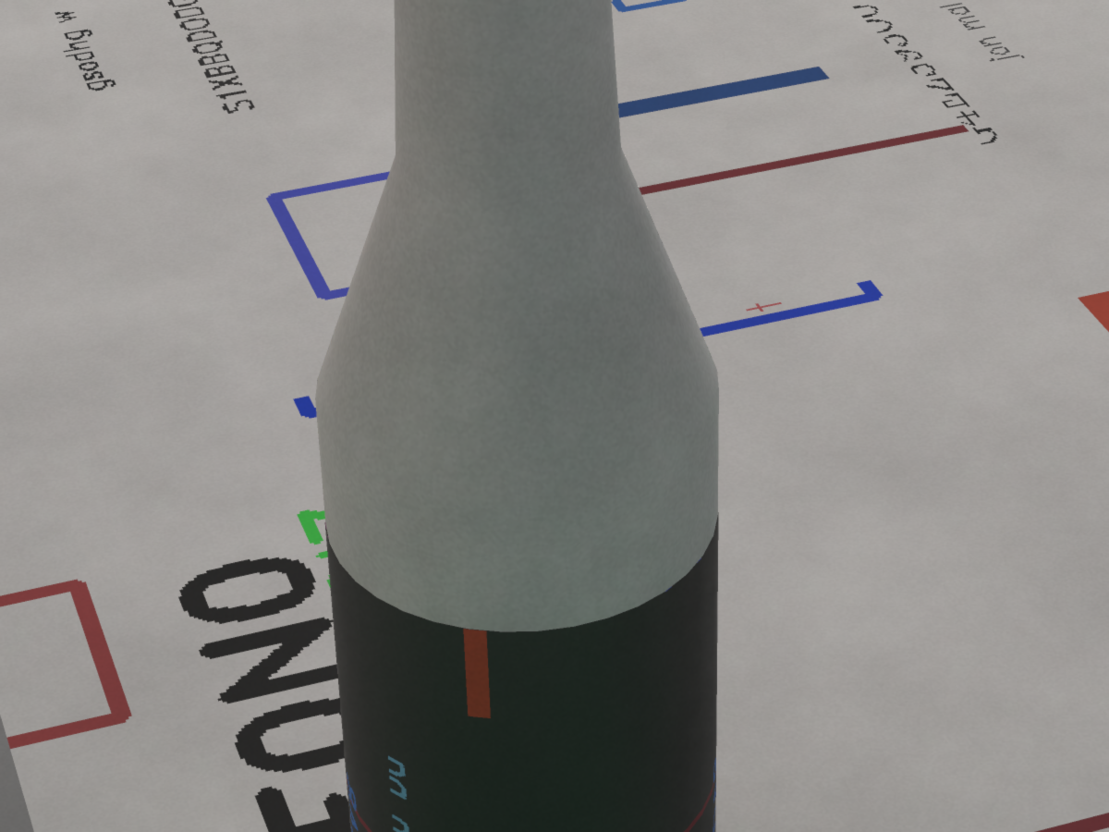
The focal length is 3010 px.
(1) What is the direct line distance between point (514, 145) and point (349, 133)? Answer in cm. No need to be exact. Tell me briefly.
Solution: My estimate is 39 cm.
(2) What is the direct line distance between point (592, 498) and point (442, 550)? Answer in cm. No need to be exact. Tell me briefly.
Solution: My estimate is 2 cm.
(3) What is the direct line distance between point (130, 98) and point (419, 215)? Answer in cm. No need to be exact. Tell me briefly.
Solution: My estimate is 41 cm.
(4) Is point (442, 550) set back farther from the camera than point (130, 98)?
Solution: no
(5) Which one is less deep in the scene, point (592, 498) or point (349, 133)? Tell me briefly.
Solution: That's point (592, 498).
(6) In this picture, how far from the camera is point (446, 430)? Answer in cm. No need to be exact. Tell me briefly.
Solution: Maybe 42 cm.
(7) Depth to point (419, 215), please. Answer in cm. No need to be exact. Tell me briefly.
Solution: 42 cm from the camera.
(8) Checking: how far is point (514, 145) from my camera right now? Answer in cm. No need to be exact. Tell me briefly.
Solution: Around 41 cm.
